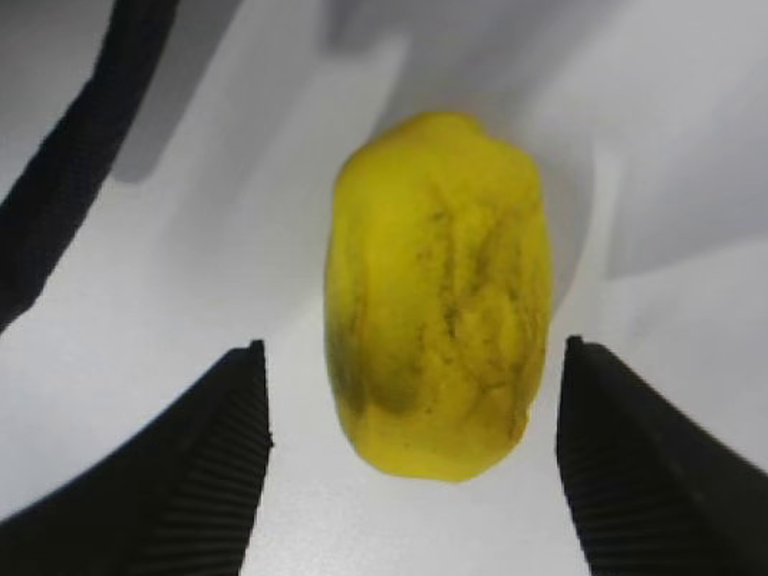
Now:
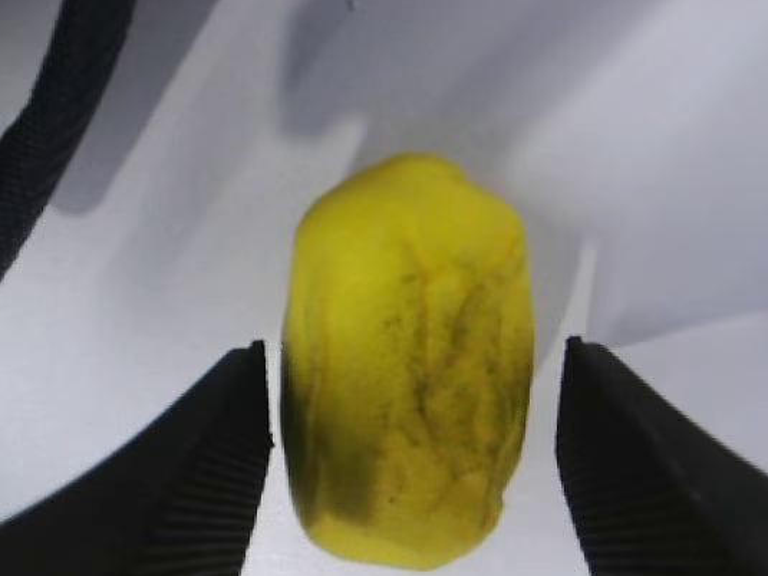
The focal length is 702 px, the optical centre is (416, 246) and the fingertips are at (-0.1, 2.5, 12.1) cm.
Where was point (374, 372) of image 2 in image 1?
[409, 299]
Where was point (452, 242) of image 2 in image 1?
[474, 184]
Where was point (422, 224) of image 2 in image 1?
[447, 170]
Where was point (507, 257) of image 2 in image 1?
[523, 198]
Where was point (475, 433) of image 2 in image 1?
[500, 352]
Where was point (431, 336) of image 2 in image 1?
[458, 267]
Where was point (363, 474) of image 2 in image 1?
[402, 390]
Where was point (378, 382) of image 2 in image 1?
[412, 308]
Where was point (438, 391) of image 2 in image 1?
[466, 315]
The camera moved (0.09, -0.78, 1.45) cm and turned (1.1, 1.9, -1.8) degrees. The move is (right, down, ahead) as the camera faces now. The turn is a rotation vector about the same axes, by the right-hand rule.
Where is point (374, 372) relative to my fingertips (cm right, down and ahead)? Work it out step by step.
Match in image 1: (409, 299)
Lens distortion: small
With the camera's turn undone = (409, 299) rotated by (-1.1, -1.9, 1.8) degrees = (384, 312)
Shift in y = 312 - 372 = -60 px
Pixels from centre = 312 - 246 = 66 px
Depth = (focal length * move down - pixels from centre * move ahead) / shift = (702 * (-0.78) - 66 * 1.45) / (-60) = (-547.56 - 95.7) / (-60) = -643.26 / (-60) = 10.7 cm
Right of the camera = (x - centre x) * depth / focal length = (374 - 416) * 10.7 / 702 = -0.6 cm
Down from the camera = (y - centre y) * depth / focal length = (372 - 246) * 10.7 / 702 = 1.9 cm
Offset = (right, down, depth) - fingertips = (-0.6, 1.9, 10.7) - (-0.1, 2.5, 12.1) = (-0.5, -0.6, -1.4) cm
Between the fingers? maybe
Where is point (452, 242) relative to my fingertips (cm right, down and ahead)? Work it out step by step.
Match in image 1: (474, 184)
Lens distortion: small
With the camera's turn undone = (474, 184) rotated by (-1.1, -1.9, 1.8) degrees = (452, 199)
Shift in y = 199 - 242 = -43 px
Pixels from centre = 199 - 246 = -47 px
Depth = (focal length * move down - pixels from centre * move ahead) / shift = (702 * (-0.78) - (-47) * 1.45) / (-43) = (-547.56 - (-68.15)) / (-43) = -479.41 / (-43) = 11.1 cm
Right of the camera = (x - centre x) * depth / focal length = (452 - 416) * 11.1 / 702 = 0.6 cm
Down from the camera = (y - centre y) * depth / focal length = (242 - 246) * 11.1 / 702 = -0.1 cm
Offset = (right, down, depth) - fingertips = (0.6, -0.1, 11.1) - (-0.1, 2.5, 12.1) = (0.7, -2.6, -1.0) cm
Between the fingers? no
